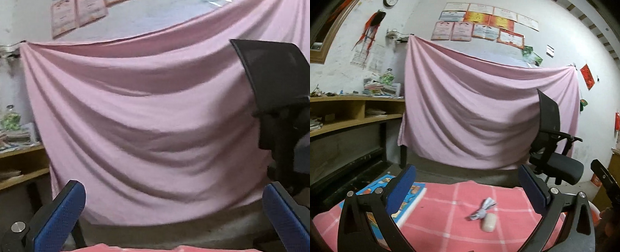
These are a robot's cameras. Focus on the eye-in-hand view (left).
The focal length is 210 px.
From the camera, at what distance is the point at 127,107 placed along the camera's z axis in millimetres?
1019

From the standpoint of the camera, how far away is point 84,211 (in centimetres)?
102.4

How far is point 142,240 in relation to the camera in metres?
1.107

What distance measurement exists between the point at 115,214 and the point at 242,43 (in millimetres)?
981

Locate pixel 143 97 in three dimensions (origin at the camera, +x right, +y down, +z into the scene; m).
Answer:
(-0.056, -0.135, 1.022)

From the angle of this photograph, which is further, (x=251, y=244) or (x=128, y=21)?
(x=128, y=21)

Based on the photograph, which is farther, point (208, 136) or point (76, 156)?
point (76, 156)

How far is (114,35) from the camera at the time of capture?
1.086m

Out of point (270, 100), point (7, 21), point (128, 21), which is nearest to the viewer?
point (270, 100)

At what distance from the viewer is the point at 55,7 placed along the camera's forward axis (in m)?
1.171

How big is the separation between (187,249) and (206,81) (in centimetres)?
80.6

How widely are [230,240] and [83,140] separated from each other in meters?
0.949

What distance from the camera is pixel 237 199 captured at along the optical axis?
3.023 ft

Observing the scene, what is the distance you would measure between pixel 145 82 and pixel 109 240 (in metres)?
0.948

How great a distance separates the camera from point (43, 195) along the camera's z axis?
1243mm

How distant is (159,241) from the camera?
1.087m

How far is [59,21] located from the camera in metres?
1.165

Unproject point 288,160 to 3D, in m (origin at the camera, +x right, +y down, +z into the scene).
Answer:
(0.371, 0.100, 0.505)

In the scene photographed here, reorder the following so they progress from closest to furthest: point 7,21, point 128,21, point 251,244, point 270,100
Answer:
point 270,100, point 251,244, point 128,21, point 7,21

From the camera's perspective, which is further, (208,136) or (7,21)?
(7,21)

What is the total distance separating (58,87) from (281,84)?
1.079 m

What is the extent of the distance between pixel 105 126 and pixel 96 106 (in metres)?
0.108

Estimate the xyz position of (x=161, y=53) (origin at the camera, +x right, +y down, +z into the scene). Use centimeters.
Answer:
(2.6, -35.5, 100.0)
